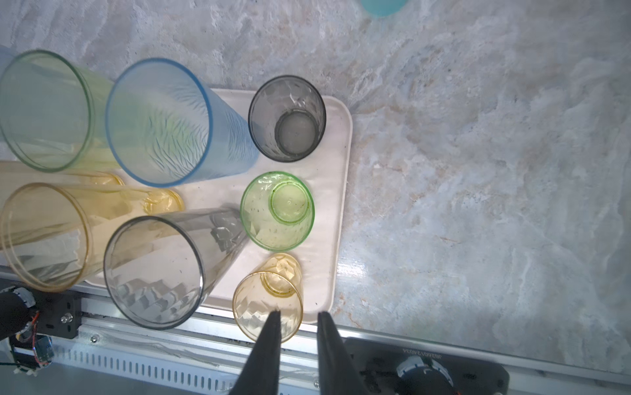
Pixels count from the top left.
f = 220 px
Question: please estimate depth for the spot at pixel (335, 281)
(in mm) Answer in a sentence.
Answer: From the lens, the spot at pixel (335, 281) is about 283mm away.

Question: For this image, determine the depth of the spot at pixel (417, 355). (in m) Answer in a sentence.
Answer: From the lens, the spot at pixel (417, 355) is about 0.290m away.

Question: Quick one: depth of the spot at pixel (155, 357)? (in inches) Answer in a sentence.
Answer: From the viewpoint of this photo, the spot at pixel (155, 357) is 13.4in away.

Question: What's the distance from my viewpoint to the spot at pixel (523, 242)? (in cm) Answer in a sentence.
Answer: From the lens, the spot at pixel (523, 242) is about 26.5cm away.

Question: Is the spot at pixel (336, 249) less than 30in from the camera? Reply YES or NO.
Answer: YES

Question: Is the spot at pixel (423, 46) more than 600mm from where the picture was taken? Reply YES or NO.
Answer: NO

